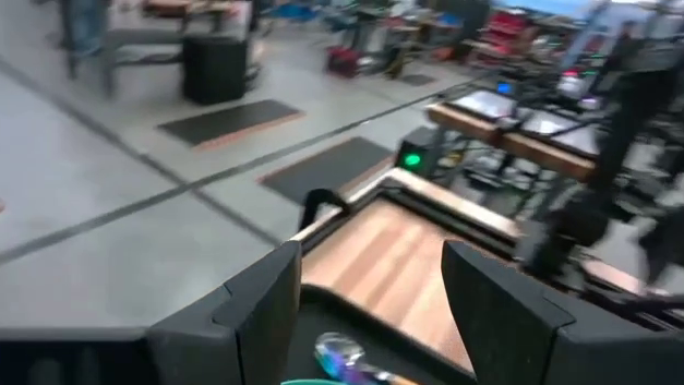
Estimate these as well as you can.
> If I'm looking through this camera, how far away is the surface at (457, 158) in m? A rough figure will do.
2.7 m
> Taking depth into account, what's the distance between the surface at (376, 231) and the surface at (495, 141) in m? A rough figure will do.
1.1 m
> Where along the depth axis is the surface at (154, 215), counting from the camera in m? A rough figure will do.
1.9 m
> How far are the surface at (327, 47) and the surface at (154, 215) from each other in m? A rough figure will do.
5.0 m
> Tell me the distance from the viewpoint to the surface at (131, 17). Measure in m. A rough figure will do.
3.3 m
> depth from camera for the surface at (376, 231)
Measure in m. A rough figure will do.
0.7 m
